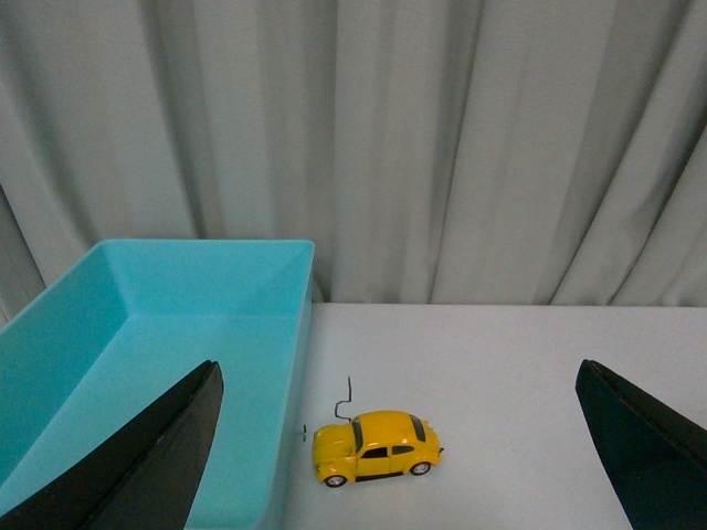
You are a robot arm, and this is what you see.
### How far forward must the end effector still travel before its fingertips draw level with the yellow beetle toy near (377, 448)? Roughly is fine.
Roughly 15 centimetres

